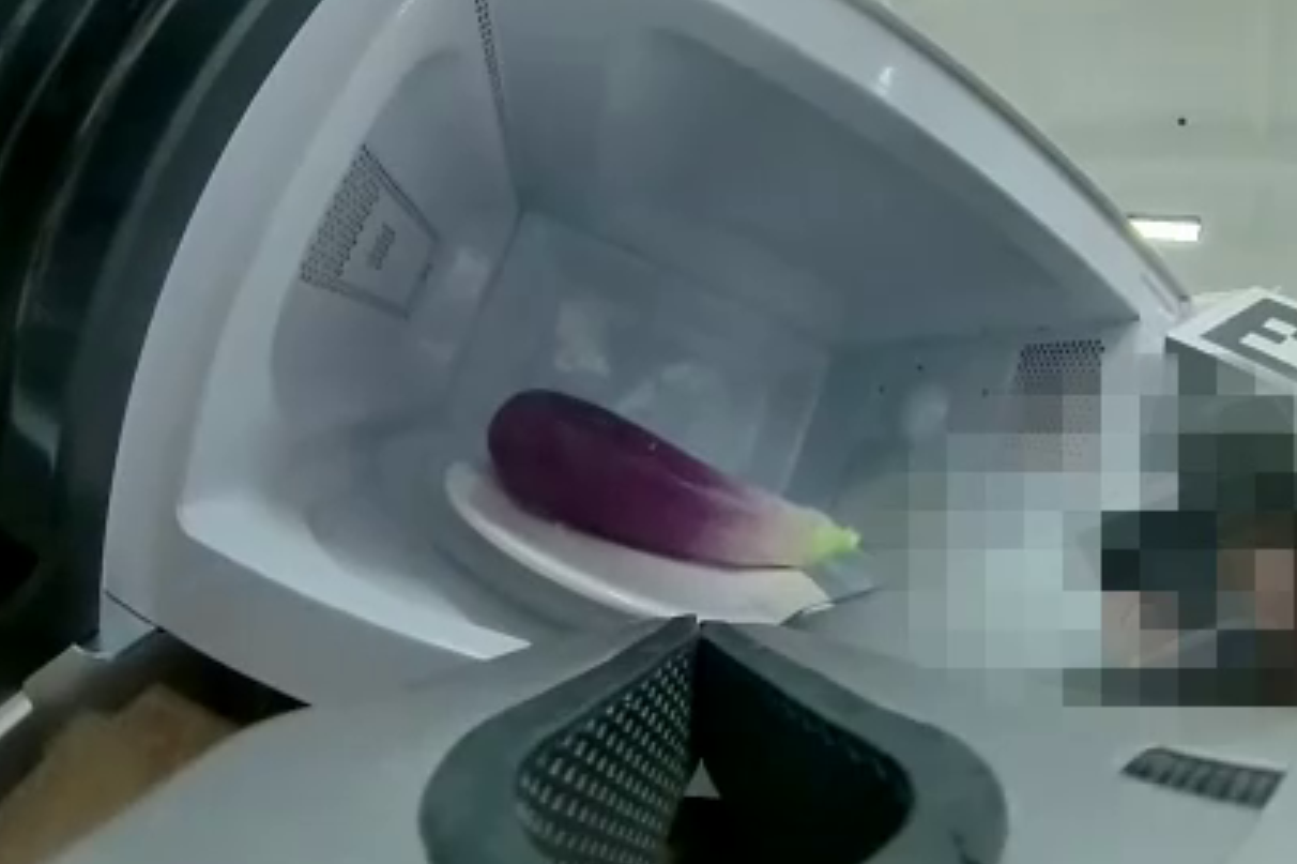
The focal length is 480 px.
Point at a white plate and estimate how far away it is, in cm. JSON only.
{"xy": [627, 579], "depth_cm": 14.8}
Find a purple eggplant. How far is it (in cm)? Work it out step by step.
Position in the image: (569, 460)
Opposite edges: (649, 549), (685, 453)
Span in the image = √((685 - 649)² + (549 - 453)²) = 103 px
Real span ≈ 3.5 cm
Depth = focal length × real span / span in the image = 480 × 3.5 / 103 = 16.3 cm
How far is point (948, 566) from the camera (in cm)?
21.6
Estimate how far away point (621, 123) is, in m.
0.189
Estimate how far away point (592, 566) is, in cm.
14.8
